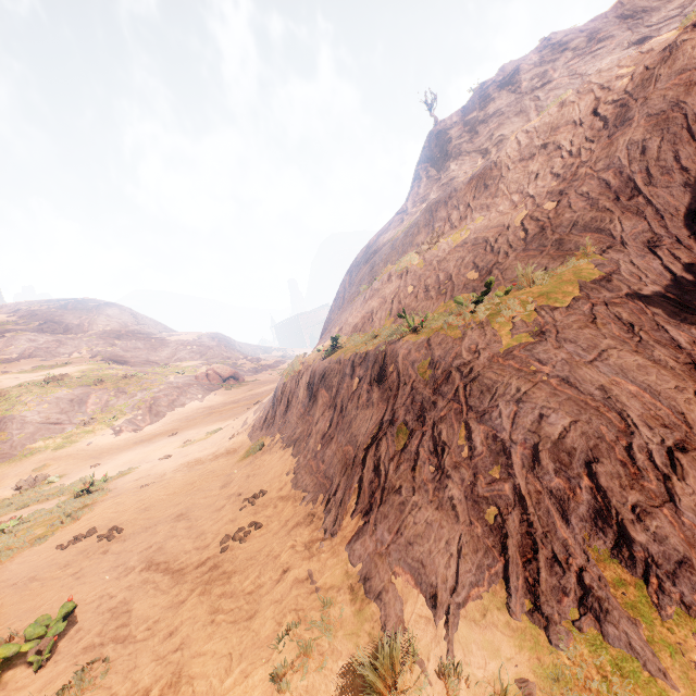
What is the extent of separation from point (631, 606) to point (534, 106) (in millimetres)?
34565

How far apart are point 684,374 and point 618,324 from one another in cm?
96

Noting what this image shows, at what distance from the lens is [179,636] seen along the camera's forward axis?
4.23 meters

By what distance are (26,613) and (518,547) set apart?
7.81 meters

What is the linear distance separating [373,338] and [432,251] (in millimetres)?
4517

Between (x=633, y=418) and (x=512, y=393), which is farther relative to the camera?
(x=512, y=393)

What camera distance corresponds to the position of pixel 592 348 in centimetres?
440

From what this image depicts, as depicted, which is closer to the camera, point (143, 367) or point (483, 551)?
point (483, 551)

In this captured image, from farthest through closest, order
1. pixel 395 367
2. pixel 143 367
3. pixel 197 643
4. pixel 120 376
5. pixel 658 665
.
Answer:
pixel 143 367 → pixel 120 376 → pixel 395 367 → pixel 197 643 → pixel 658 665

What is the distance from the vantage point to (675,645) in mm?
2408

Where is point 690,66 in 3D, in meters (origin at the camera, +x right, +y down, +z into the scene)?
(7.16, -5.88, 7.28)

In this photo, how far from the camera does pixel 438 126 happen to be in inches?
1411

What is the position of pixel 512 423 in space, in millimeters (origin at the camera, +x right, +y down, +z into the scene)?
(1855, 851, 3918)

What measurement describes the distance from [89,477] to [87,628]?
1138cm

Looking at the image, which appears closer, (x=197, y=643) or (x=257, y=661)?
(x=257, y=661)

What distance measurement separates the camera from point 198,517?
7590mm

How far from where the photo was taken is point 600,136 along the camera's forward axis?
8.82m

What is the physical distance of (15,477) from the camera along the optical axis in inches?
723

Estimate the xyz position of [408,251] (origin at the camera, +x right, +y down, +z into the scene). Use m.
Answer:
(2.82, -4.49, 16.25)

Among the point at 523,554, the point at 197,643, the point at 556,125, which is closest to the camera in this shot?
the point at 523,554

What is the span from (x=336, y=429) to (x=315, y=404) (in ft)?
6.74

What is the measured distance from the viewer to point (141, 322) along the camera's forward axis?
217ft

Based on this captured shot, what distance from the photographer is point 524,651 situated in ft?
8.68
